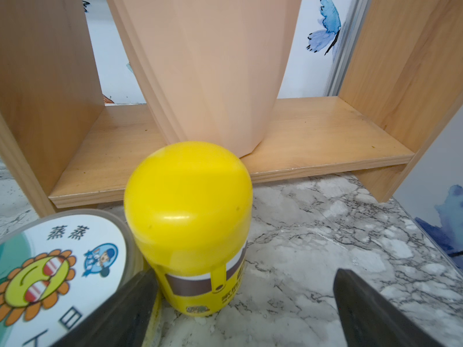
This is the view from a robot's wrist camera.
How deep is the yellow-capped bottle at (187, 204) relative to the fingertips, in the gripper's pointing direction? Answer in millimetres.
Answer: 13
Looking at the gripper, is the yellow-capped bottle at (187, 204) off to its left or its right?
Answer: left
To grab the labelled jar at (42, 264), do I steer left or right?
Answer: left
